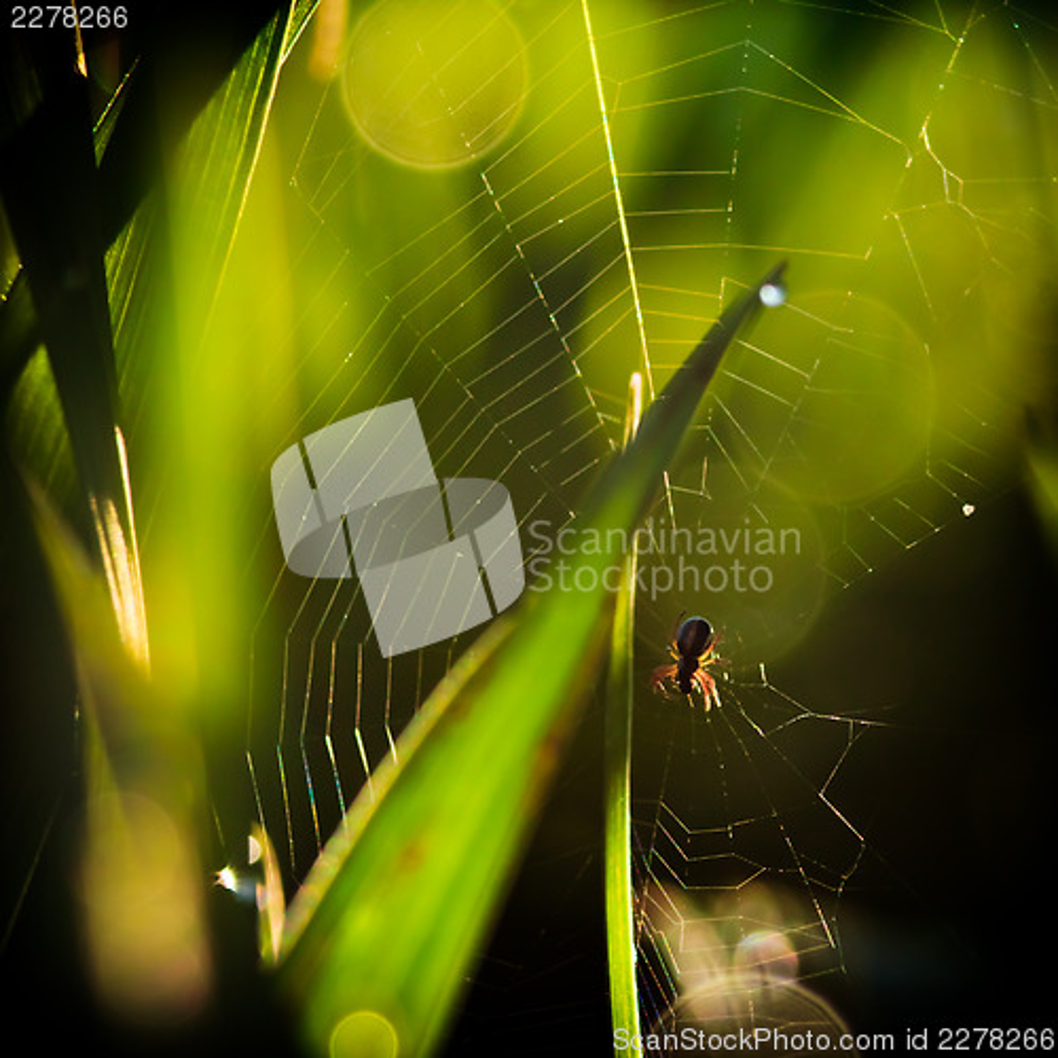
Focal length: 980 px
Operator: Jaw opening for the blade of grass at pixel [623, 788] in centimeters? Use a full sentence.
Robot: The span of the blade of grass at pixel [623, 788] from edge to edge is 0.2 cm.
